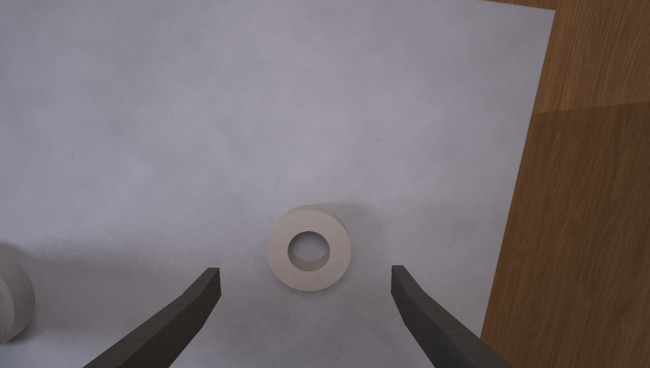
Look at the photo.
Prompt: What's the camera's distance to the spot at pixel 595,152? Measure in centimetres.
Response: 56.2cm

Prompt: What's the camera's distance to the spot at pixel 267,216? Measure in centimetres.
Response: 24.1cm

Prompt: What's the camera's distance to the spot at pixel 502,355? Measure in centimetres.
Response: 74.7cm

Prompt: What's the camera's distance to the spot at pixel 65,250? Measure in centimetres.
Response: 24.5cm

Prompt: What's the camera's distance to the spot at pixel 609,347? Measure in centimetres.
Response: 49.5cm

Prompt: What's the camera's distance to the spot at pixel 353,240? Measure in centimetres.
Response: 24.4cm

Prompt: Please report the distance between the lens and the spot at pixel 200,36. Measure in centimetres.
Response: 21.9cm

